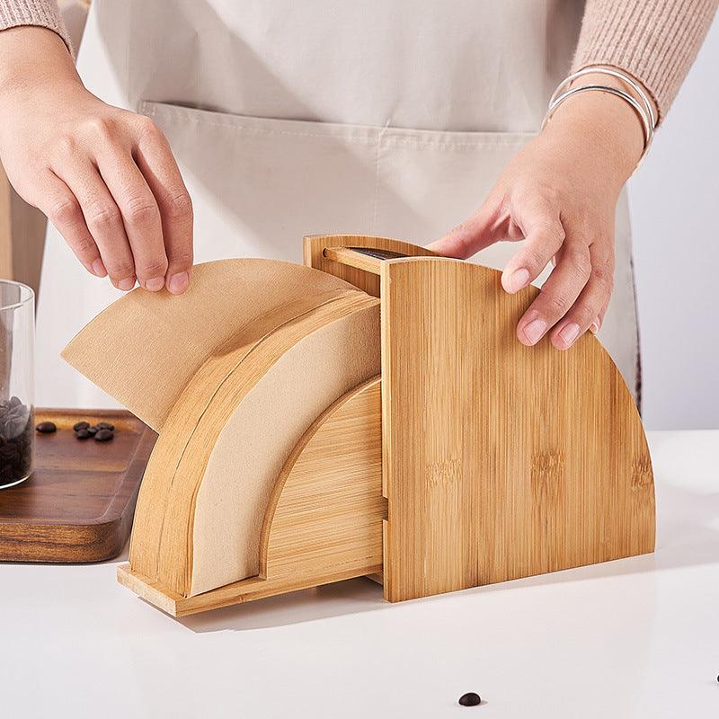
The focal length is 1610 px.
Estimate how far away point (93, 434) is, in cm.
96.4
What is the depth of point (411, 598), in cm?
80.2
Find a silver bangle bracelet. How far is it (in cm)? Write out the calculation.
Position in the image: (613, 75)
Endpoints: (567, 75), (650, 101)
Size in pixels = √((650 − 567)² + (101 − 75)²) = 87 px
True size ≈ 5.2 cm
Depth = focal length × true size / size in pixels = 1610 × 5.2 / 87 = 96.2 cm
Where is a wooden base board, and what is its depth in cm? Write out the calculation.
Position in the image: (222, 593)
Endpoints: (123, 586), (380, 570)
Size in pixels = √((380 − 123)² + (586 − 570)²) = 257 px
True size ≈ 12.4 cm
Depth = focal length × true size / size in pixels = 1610 × 12.4 / 257 = 77.7 cm
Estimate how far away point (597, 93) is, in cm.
96.1
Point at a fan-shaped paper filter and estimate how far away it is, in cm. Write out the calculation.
Position in the image: (189, 329)
Endpoints: (86, 375), (323, 272)
Size in pixels = √((323 − 86)² + (375 − 272)²) = 258 px
True size ≈ 12.8 cm
Depth = focal length × true size / size in pixels = 1610 × 12.8 / 258 = 79.9 cm
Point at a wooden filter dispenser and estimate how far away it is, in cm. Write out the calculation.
Position in the image: (364, 429)
Endpoints: (63, 352), (647, 460)
Size in pixels = √((647 − 63)² + (460 − 352)²) = 594 px
True size ≈ 29.4 cm
Depth = focal length × true size / size in pixels = 1610 × 29.4 / 594 = 79.7 cm
